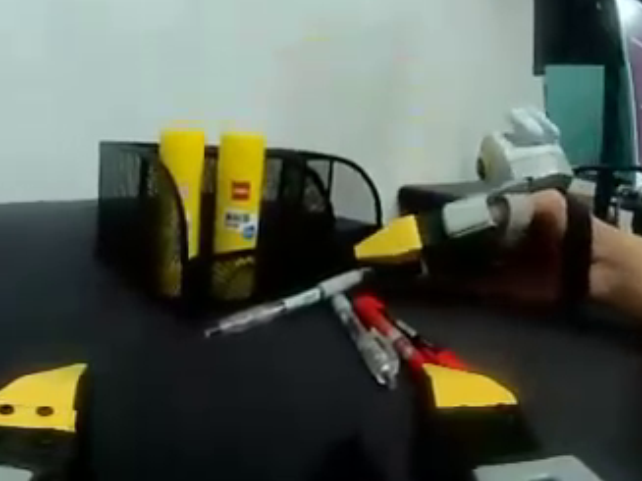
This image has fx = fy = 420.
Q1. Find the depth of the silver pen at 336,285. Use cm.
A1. 28.9

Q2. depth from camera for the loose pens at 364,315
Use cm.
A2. 26.8

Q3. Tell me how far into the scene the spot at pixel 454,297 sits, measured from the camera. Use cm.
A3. 33.1

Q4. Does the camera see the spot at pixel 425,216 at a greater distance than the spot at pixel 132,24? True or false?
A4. false

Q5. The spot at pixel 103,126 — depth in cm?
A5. 52.2

